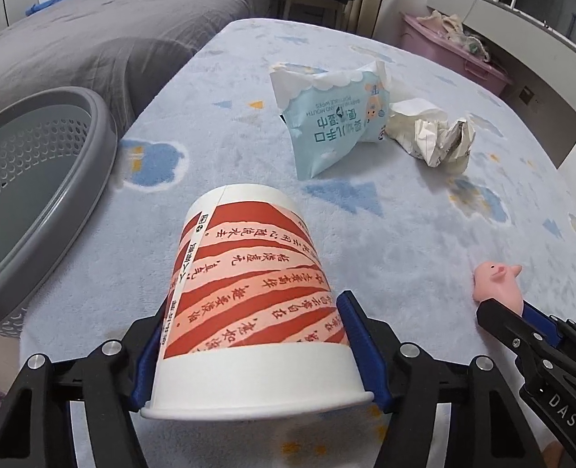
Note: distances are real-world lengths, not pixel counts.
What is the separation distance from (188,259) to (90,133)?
0.466ft

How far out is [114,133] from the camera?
0.569 ft

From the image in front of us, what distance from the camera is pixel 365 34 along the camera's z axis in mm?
1613

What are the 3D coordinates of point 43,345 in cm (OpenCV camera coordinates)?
(-12.4, 6.1, 9.2)

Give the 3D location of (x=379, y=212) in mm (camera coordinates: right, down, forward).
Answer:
(63, -14, 181)

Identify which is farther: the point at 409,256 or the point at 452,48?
the point at 452,48

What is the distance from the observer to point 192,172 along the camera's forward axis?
174 millimetres

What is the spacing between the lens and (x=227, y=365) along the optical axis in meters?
0.060

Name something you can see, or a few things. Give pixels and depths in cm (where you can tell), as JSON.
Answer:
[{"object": "blue blanket", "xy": [419, 238], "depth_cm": 17.6}, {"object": "paper cup", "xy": [252, 305], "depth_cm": 7.0}, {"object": "gray basket", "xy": [13, 210]}]

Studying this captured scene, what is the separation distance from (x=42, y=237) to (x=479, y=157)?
40.6 centimetres

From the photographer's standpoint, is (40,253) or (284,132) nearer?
(40,253)

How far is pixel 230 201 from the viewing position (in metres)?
0.101

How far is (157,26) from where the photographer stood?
0.285m

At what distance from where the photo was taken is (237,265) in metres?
0.079

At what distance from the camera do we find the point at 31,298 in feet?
0.337

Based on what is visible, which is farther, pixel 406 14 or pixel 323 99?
pixel 406 14

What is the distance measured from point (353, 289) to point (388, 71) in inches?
14.52

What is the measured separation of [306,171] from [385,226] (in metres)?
0.065
